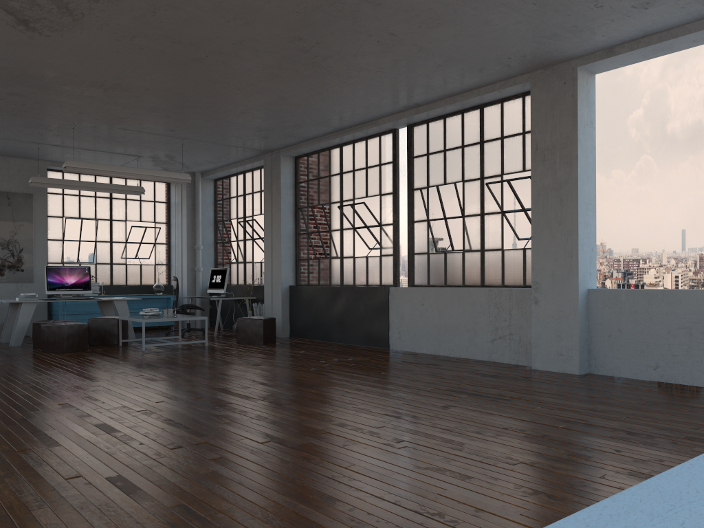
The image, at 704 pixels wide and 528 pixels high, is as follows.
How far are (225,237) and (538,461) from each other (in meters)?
10.3

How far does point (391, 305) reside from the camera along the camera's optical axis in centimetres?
869

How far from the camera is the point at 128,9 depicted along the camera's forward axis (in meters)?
5.09

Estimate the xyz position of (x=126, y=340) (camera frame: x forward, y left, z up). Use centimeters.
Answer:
(941, 348, -92)

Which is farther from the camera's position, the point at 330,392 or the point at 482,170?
the point at 482,170

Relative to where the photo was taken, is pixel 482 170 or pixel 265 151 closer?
pixel 482 170

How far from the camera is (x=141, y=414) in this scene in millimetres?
4532

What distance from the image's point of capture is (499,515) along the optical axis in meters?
2.54

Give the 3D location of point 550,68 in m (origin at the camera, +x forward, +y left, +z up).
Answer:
(6.51, -2.12, 2.27)

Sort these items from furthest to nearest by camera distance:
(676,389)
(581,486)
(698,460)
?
1. (676,389)
2. (581,486)
3. (698,460)

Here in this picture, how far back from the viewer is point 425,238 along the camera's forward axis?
837cm

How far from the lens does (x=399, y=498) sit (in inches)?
108

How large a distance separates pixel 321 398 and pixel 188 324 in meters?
6.69

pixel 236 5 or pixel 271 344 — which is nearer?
pixel 236 5

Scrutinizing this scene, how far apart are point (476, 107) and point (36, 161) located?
8308 millimetres

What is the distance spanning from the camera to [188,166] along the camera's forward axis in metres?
12.0

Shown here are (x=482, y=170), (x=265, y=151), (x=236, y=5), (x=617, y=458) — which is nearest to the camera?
(x=617, y=458)

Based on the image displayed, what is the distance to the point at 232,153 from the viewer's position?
35.7 ft

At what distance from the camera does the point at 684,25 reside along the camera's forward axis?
215 inches

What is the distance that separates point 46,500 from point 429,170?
21.5ft

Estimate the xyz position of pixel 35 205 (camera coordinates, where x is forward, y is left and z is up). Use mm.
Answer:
(11329, 5885, 1408)

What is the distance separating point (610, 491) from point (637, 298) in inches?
143

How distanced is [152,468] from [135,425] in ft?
3.49
